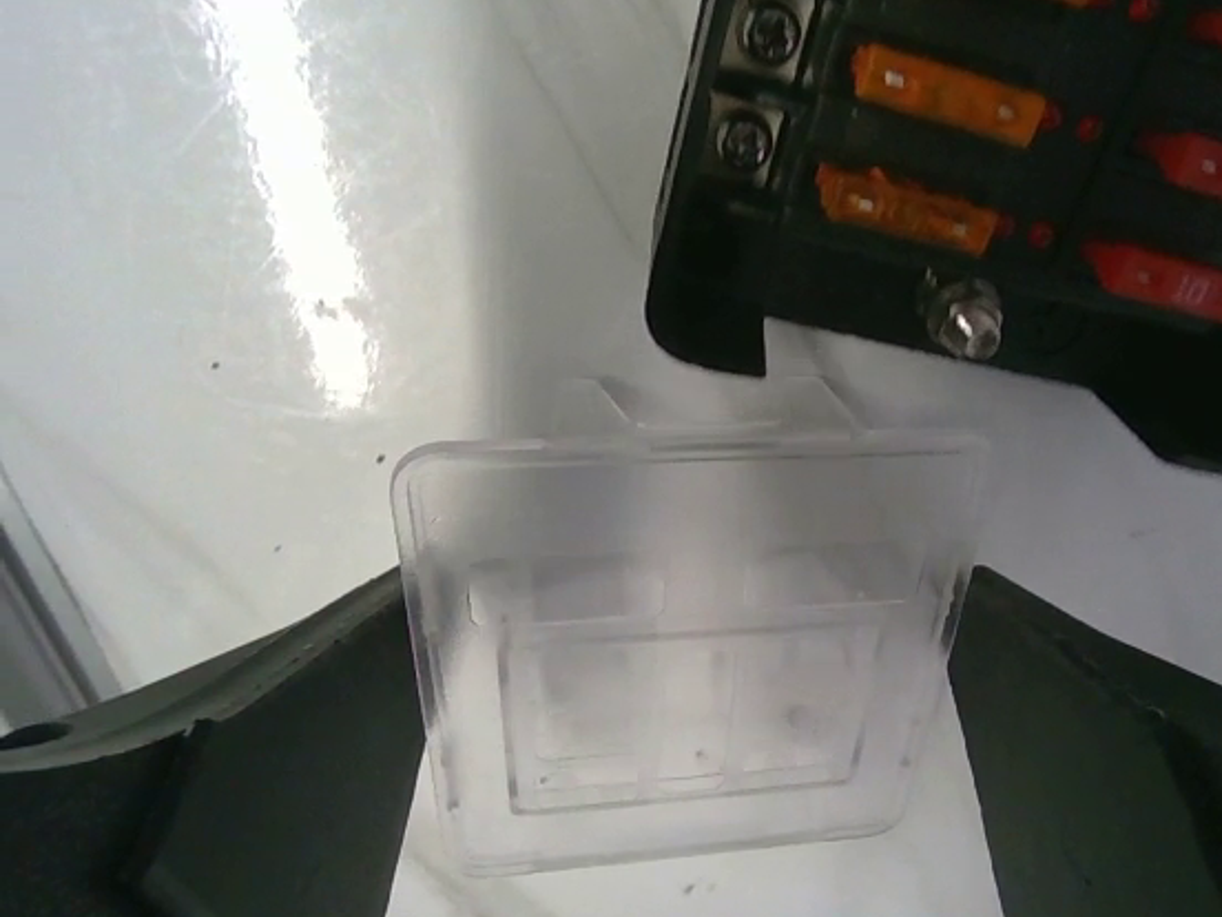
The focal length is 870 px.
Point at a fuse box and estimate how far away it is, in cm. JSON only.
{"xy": [1114, 165], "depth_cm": 9.4}
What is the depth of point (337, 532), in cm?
15.3
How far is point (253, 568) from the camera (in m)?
0.156
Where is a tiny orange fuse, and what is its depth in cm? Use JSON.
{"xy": [908, 83], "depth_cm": 8.6}
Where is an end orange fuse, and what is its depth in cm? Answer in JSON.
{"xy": [897, 209], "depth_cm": 9.0}
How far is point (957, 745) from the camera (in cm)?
19.0
